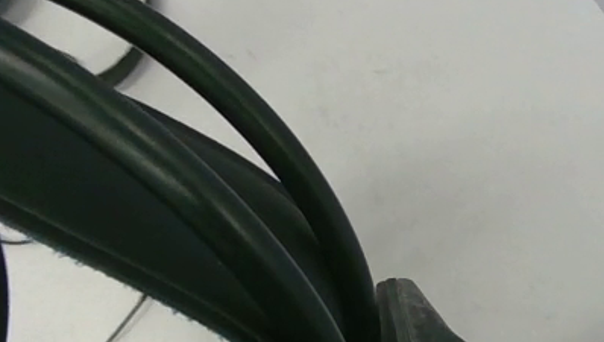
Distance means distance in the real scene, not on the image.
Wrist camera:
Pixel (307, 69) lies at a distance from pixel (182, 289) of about 45.9 centimeters.
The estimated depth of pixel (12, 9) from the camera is 57.9 centimeters.
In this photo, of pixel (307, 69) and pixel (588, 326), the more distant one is pixel (307, 69).
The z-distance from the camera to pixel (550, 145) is 48.4 centimeters.
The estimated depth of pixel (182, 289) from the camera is 8.2 centimeters.
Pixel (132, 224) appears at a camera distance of 8.2 centimeters.
